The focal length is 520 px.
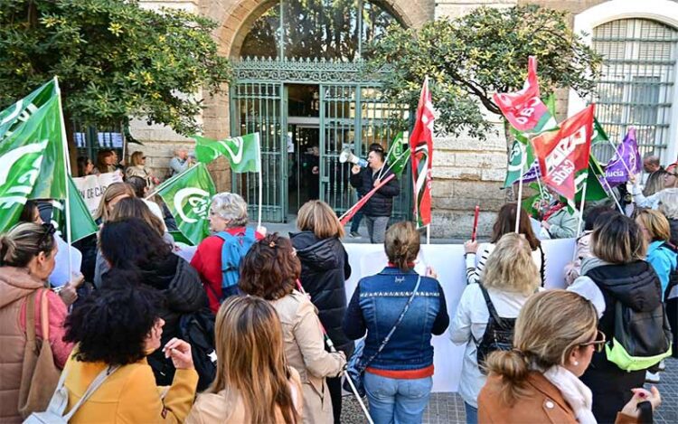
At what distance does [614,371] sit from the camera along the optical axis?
288 cm

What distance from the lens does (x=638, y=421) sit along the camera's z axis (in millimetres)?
1740

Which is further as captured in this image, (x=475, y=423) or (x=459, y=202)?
(x=459, y=202)

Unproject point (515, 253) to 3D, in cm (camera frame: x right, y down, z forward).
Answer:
(95, 22, 277)

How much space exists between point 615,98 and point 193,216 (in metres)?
9.03

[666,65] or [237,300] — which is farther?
[666,65]

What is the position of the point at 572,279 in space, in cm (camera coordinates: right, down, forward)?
(185, 54, 408)

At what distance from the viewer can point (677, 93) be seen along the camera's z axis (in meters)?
9.92

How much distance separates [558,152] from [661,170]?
2820 mm

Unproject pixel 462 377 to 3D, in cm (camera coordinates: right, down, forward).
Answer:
(74, 99, 309)

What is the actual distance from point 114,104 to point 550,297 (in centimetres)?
565

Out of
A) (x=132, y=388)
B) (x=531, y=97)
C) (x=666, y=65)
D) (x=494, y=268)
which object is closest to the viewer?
(x=132, y=388)

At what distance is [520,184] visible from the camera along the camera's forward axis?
4062mm

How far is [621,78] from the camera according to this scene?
10.1 meters

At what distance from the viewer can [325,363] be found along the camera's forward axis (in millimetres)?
2568

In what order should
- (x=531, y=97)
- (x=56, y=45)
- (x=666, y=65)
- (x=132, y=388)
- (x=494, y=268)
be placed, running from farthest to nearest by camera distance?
(x=666, y=65) > (x=56, y=45) > (x=531, y=97) > (x=494, y=268) > (x=132, y=388)

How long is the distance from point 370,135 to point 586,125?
674 centimetres

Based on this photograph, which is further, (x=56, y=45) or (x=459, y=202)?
(x=459, y=202)

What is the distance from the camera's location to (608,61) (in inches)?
395

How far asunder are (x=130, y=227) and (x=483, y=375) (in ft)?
7.08

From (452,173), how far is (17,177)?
26.2 feet

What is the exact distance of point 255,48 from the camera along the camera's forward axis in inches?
456

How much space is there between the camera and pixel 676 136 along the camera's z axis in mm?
9969
